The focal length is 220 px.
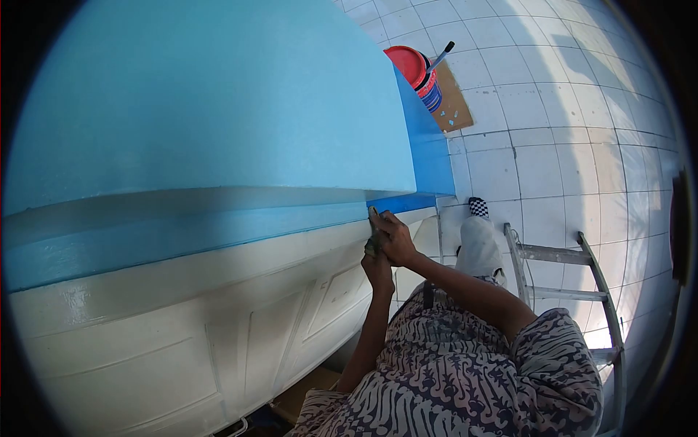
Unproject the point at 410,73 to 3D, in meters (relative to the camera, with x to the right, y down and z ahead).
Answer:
(0.311, -0.738, 0.854)

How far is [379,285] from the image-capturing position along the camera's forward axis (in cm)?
47.5

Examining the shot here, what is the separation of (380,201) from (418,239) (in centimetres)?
84.0

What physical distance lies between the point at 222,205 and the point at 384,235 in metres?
0.370

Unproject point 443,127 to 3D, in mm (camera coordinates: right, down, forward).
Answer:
(593, -611, 1169)

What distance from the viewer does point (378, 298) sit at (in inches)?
18.57

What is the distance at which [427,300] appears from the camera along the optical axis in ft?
1.630

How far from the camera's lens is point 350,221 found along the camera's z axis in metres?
0.480

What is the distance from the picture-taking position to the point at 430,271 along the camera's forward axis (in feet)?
1.475

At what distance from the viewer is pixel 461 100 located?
1.076 metres

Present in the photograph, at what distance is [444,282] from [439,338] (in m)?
0.128

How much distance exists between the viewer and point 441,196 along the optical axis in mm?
1295

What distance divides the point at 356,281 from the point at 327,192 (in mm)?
546

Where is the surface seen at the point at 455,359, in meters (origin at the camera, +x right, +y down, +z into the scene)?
(0.151, 0.181, 0.242)

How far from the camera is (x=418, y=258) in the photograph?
0.462 meters

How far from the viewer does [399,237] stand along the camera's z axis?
19.02 inches
